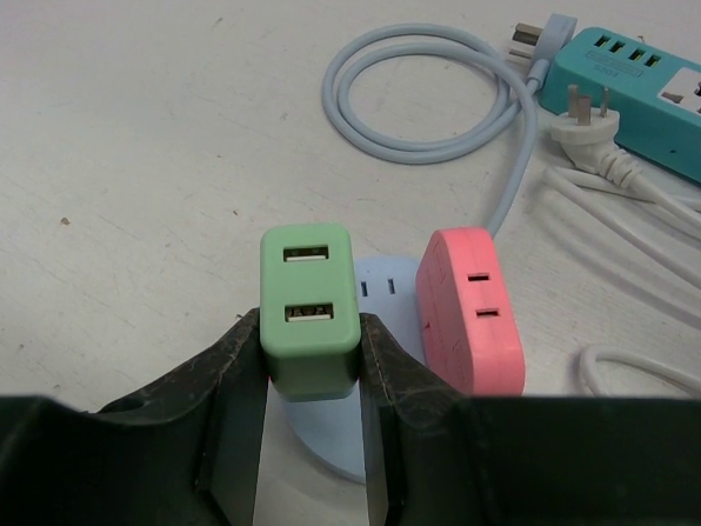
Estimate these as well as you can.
Question: Depth-wise, how much farther is the long teal plastic power strip at column 658, row 91 than the round pale-blue socket puck at column 378, row 285? I need it in cm.
Answer: around 4.8cm

Question: Depth-wise, how much farther is the white table at column 106, row 126 than the small green plastic plug at column 307, row 308? I need it in cm.
Answer: around 19.3cm

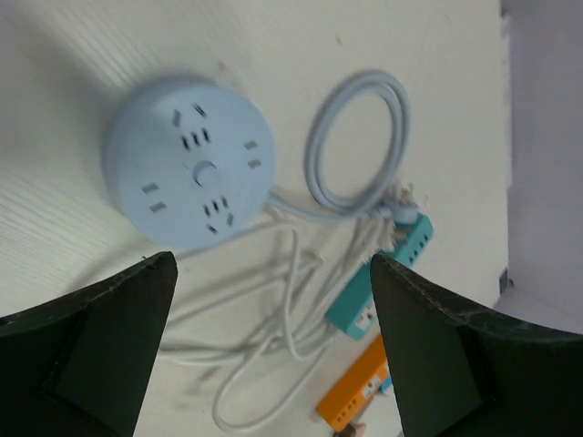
Question: Depth-wise, how much farther is the round pale-blue socket at column 189, row 162 than the point at column 59, row 326? I need it in cm.
Answer: around 12.7cm

Question: Depth-wise, how much farther is the point at column 210, row 381 than the point at column 106, row 331? I need it in cm.
Answer: around 24.5cm

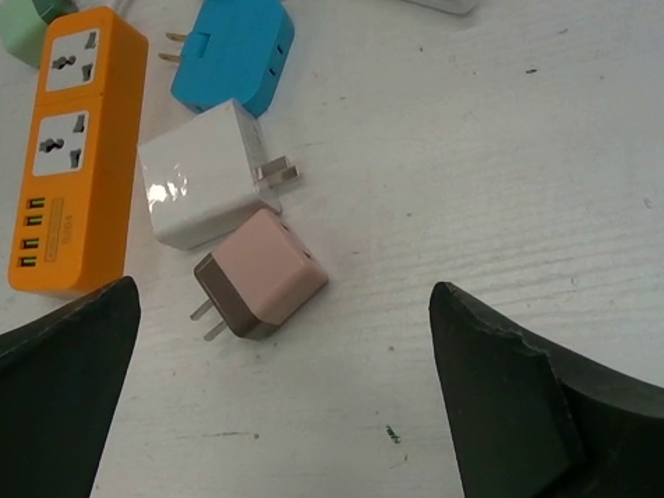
Question: Depth-wise, how much farther is the green adapter at column 34, row 16 than the rose-brown adapter at column 265, row 275? I need it in cm.
Answer: around 8.6cm

